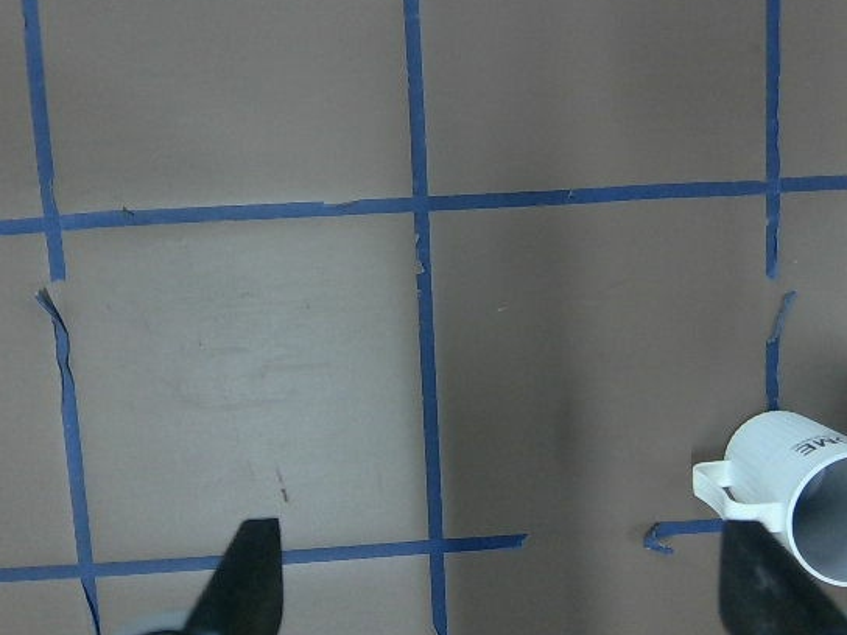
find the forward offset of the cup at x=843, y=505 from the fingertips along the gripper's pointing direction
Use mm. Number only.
300

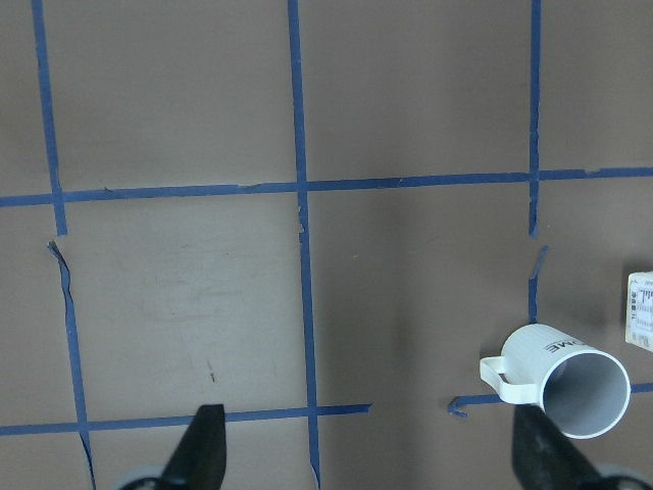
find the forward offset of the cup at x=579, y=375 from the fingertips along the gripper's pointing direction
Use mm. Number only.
303

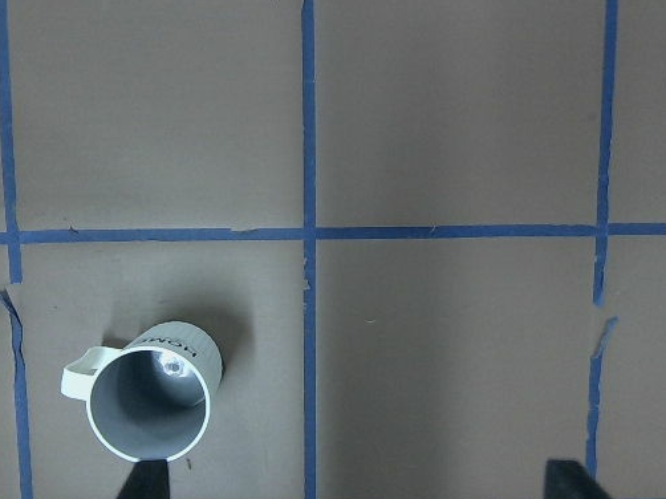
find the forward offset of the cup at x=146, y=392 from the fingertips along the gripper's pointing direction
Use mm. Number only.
338

